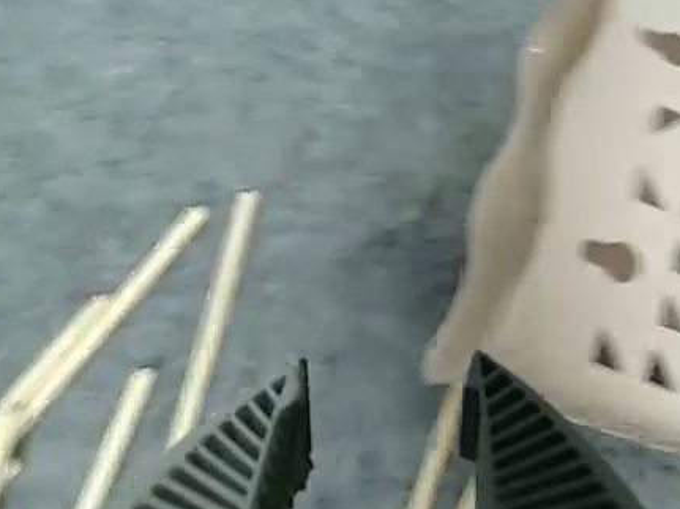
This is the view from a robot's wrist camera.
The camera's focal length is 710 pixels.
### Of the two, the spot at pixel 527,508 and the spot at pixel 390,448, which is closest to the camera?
spot at pixel 527,508

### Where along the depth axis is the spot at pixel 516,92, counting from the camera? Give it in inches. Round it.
11

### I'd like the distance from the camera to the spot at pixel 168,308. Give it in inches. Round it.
10

